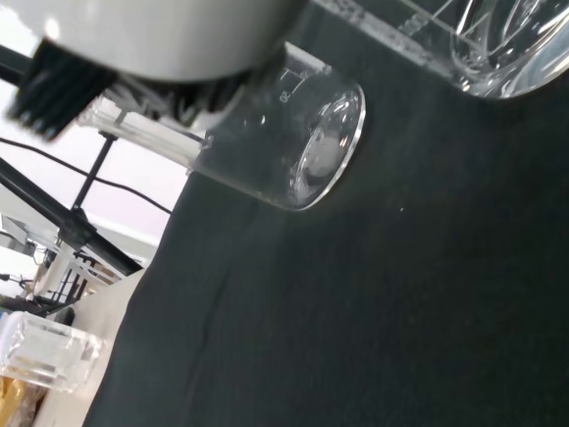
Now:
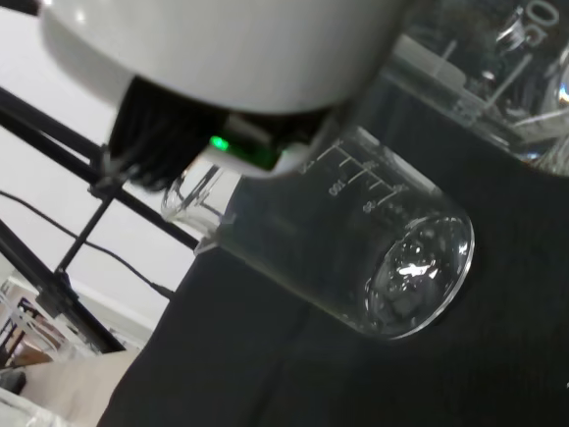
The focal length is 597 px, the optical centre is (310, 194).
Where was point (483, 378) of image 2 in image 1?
[357, 223]
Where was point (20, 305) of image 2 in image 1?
[77, 256]
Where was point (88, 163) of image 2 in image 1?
hidden
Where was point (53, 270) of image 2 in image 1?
[69, 207]
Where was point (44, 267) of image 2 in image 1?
[60, 205]
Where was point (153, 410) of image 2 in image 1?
[155, 311]
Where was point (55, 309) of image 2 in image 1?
[76, 242]
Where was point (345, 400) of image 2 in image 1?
[274, 265]
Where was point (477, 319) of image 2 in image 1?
[359, 177]
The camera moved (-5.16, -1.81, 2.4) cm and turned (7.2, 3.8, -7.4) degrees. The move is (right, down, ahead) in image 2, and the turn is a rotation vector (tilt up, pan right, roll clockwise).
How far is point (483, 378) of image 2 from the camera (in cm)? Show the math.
Match in image 1: (357, 223)
Lens distortion: small
Corrected for the turn = (357, 223) rotated by (-7.2, -3.8, 7.4) degrees = (309, 302)
Parallax in x = 309 - 483 = -174 px
Pixels from centre = 309 - 310 = -1 px
Depth = (focal length * move right - pixels from centre * move ahead) / parallax = (597 * (-5.16) - (-1) * 2.4) / (-174) = (-3080.52 - (-2.4)) / (-174) = -3078.12 / (-174) = 17.7 cm
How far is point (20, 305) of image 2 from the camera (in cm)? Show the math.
Match in image 1: (77, 256)
Lens distortion: small
Corrected for the turn = (77, 256) rotated by (-7.2, -3.8, 7.4) degrees = (14, 301)
Parallax in x = 14 - 20 = -6 px, too small to triangulate
Depth: about 310.8 cm
